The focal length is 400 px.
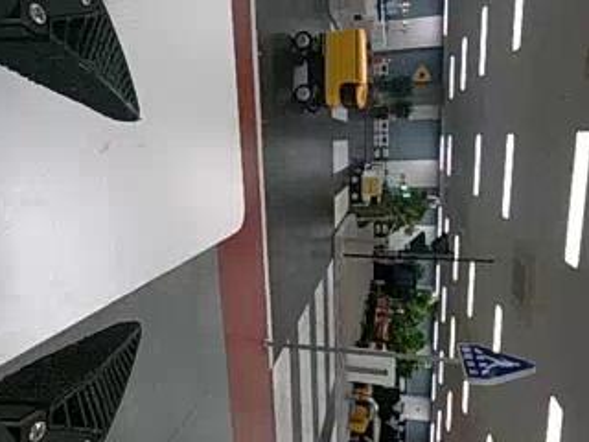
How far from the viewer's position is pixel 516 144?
5.652 metres

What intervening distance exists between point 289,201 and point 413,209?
5.729 metres

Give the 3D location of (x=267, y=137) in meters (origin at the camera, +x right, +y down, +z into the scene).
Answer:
(-0.232, -0.723, 3.451)

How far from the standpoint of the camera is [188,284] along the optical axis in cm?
213.7

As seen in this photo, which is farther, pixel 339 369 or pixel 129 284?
pixel 339 369

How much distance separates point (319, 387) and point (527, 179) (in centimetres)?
393.2

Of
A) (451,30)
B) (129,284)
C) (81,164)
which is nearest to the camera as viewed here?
(81,164)

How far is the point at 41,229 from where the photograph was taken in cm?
29.4

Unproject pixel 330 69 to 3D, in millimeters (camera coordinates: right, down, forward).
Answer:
(357, -1520, 3982)

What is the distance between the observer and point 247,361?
3.117m

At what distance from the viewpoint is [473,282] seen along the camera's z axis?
27.684ft

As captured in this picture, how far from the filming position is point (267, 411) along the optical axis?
349.5cm

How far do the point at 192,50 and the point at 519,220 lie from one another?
5967 millimetres

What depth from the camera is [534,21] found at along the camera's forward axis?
194.49 inches

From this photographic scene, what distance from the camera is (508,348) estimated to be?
19.138ft

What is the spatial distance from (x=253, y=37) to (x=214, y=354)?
230.2cm

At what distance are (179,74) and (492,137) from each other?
761.3 cm

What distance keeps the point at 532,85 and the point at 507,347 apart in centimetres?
375.5

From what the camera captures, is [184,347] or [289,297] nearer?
[184,347]

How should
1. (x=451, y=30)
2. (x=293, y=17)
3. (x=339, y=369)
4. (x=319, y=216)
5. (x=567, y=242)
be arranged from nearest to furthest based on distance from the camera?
(x=567, y=242), (x=293, y=17), (x=319, y=216), (x=339, y=369), (x=451, y=30)

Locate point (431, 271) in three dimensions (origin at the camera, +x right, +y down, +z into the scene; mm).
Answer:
(4693, 1737, 13648)

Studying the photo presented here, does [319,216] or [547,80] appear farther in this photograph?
[319,216]

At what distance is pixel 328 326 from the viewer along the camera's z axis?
6204mm
